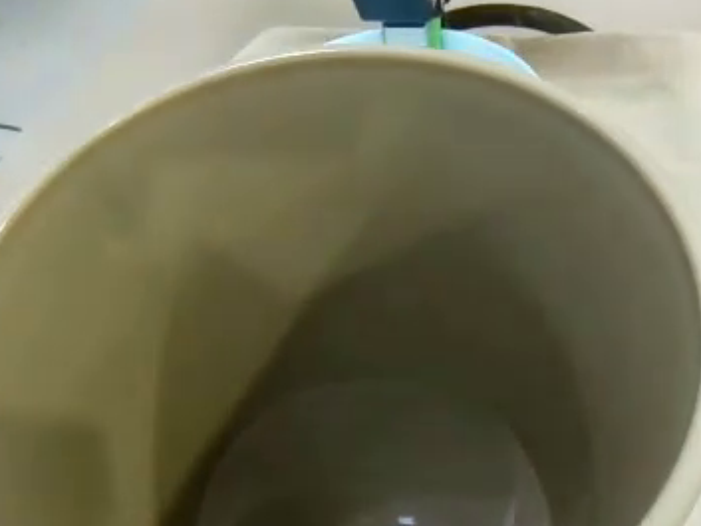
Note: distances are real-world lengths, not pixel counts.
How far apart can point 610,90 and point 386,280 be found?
0.270m

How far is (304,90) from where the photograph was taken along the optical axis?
116mm

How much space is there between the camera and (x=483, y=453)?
0.152 metres

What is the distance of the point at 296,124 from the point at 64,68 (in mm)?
2621

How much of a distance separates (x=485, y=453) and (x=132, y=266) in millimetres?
85

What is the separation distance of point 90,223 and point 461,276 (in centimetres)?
6.6

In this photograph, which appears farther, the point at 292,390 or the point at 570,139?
the point at 292,390

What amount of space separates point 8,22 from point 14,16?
0.217 ft

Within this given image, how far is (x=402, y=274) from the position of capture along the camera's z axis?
0.135 m

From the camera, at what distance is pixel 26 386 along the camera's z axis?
10.0 centimetres

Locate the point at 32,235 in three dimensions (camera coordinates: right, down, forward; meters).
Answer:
(-0.048, -0.005, 0.103)

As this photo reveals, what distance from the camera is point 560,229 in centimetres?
11.0

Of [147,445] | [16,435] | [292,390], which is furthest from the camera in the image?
[292,390]

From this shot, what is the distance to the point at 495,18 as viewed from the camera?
14.70 inches

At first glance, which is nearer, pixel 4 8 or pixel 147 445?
pixel 147 445

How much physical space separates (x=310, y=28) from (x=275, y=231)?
1.200 ft

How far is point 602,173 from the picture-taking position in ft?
0.322

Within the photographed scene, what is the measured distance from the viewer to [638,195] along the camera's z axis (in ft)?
0.304

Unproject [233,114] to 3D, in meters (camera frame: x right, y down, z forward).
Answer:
(-0.019, -0.025, 0.116)

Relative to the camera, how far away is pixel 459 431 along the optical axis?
0.504 ft

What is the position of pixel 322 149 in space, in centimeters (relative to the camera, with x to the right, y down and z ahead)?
(-0.5, -1.9, 12.1)

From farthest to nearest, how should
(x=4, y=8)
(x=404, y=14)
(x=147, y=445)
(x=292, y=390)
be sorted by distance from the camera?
1. (x=4, y=8)
2. (x=404, y=14)
3. (x=292, y=390)
4. (x=147, y=445)

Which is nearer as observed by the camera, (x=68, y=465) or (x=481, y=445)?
(x=68, y=465)
